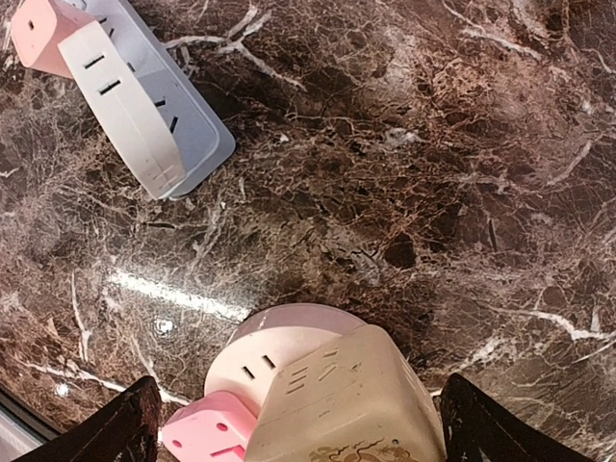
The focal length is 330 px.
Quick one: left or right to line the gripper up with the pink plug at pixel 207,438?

Left.

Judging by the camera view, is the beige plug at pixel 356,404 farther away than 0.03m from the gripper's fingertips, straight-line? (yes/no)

No.

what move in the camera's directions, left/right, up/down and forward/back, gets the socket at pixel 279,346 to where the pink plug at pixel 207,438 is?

Left by 0.036m, down by 0.050m, back by 0.004m.

